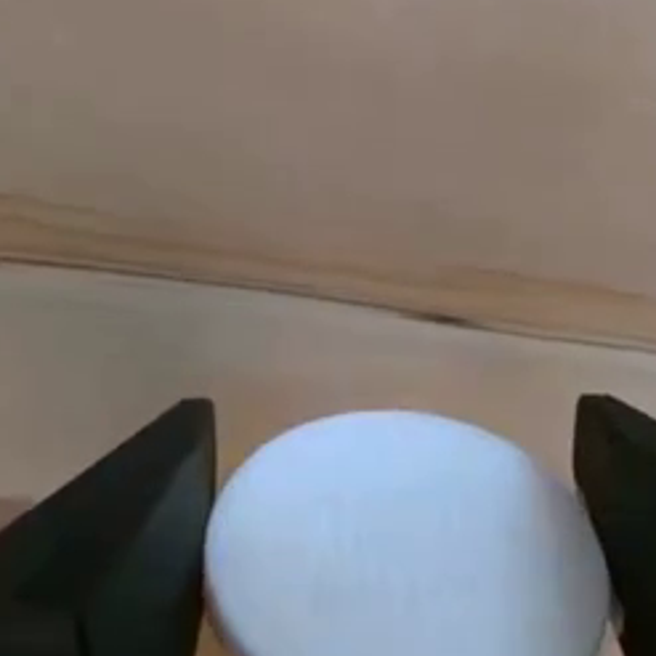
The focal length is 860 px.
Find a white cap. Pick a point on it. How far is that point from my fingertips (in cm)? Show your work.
Where the fingertips would meet: at (409, 432), depth ≈ 10.9 cm
White cap: at (405, 556), depth ≈ 8.5 cm
Forward = object depth - fingertip depth = 8.5 - 10.9 = -2.4 cm
Right of the fingertips ≈ -0.3 cm
Down from the fingertips ≈ 0.8 cm
Straight-line distance = sqrt(forward^2 + right^2 + down^2) = sqrt((-2.4)^2 + (-0.3)^2 + 0.8^2) = 2.5 cm
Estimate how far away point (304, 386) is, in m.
0.11
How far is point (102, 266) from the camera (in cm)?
10.0
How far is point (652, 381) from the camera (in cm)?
12.2
